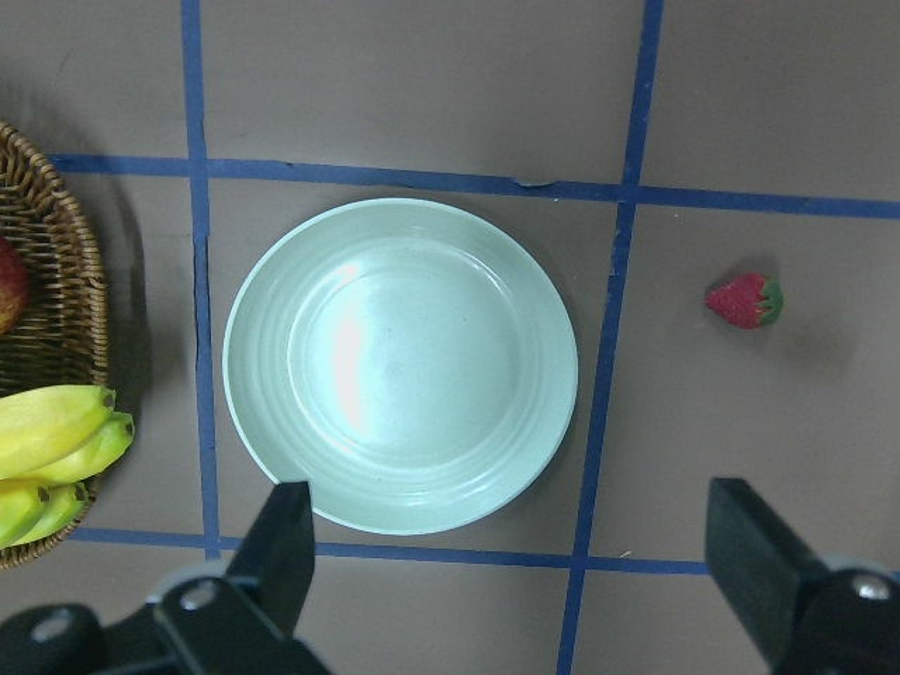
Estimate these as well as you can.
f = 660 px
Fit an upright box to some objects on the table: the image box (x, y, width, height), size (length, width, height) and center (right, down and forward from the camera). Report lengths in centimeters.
- red strawberry: [706, 273, 77, 56]; [3.1, 2.7, 3.1]; [16.5, -2.1, 36.5] cm

